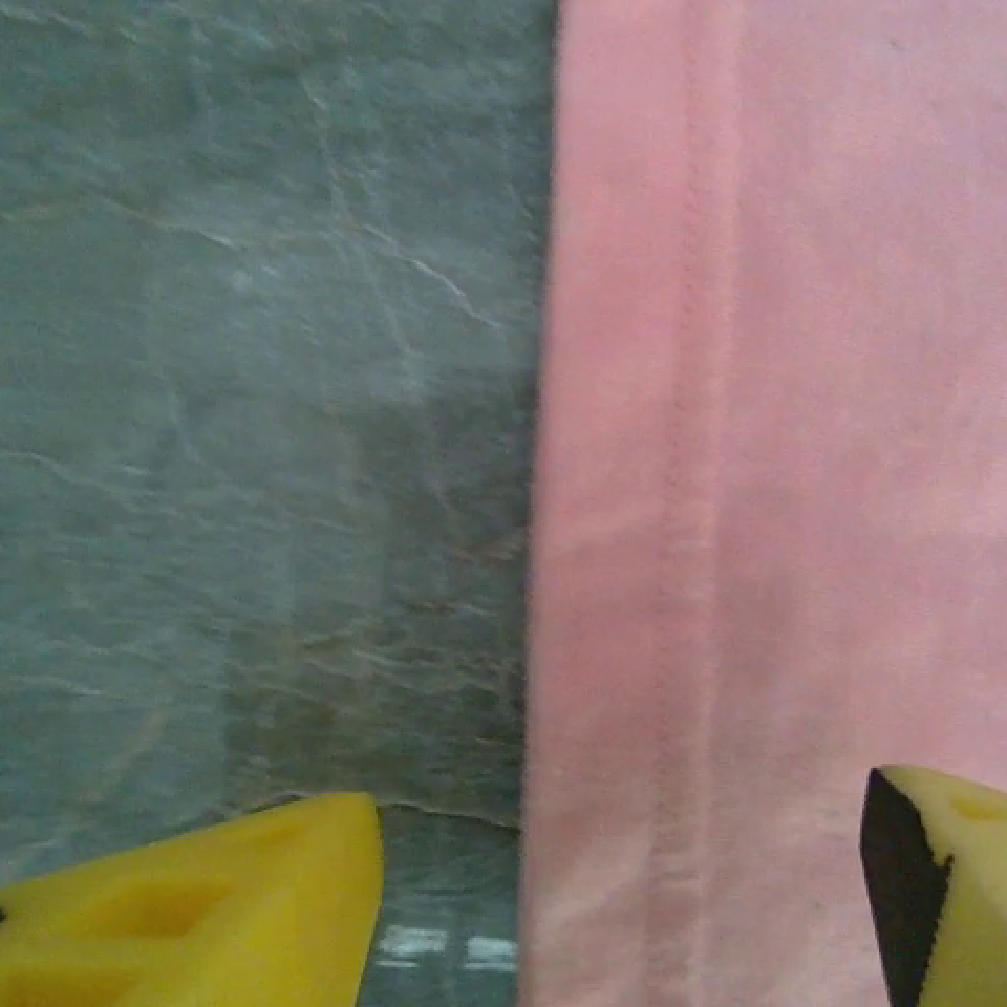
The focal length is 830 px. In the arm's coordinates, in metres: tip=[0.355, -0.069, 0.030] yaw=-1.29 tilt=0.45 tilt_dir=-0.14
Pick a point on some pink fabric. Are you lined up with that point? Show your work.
Pink fabric: pixel (915, 439)
Going straight down, the gripper lands at: (595, 758)
Offset right in the picture ≈ 0.047 m
Offset up in the picture ≈ 0.043 m
Picture right, in the arm's axes = (cos(yaw), sin(yaw)) = (cos(-1.29), sin(-1.29)) = (0.277, -0.961)
Picture up, in the arm's axes = (-sin(yaw), cos(yaw)) = (0.961, 0.277)
Move = offset right × picture right + offset up × picture up = 0.047 × (0.277, -0.961) + 0.043 × (0.961, 0.277) = (0.054, -0.033) m
Target = tip + move = (0.355, -0.069) + (0.054, -0.033) = (0.409, -0.102) m
Distance to move = √(0.054² + (-0.033)²) = 0.063 m
Lined up (within 0.02 m)? 0.063 ≥ 0.02, so no
